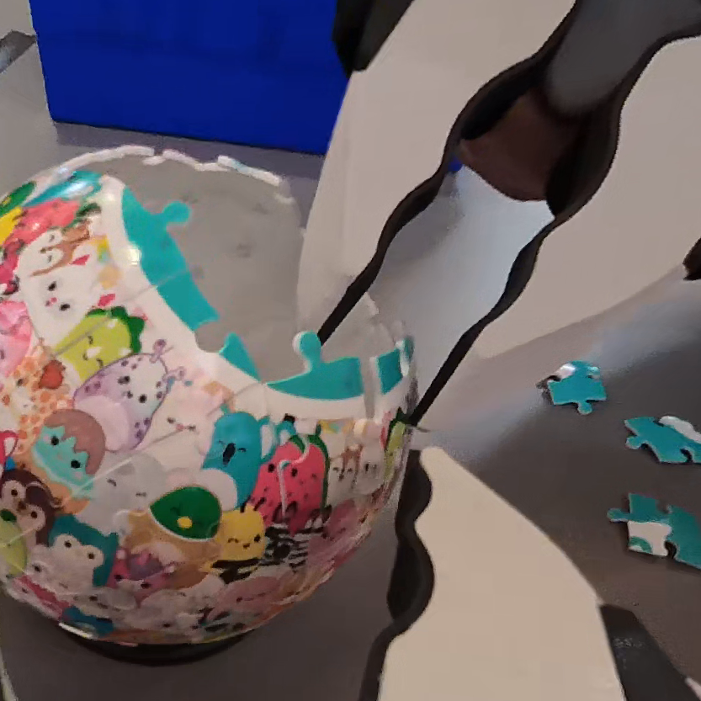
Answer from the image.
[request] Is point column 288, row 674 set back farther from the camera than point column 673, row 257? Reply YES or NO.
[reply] YES.
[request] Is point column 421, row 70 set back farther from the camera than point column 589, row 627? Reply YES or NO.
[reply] YES.
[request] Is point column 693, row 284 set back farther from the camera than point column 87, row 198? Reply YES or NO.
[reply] YES.
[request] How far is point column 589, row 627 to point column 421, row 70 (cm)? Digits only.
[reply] 11.1
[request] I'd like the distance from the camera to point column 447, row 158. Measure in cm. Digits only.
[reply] 15.2
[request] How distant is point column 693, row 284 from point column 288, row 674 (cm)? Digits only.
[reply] 33.7
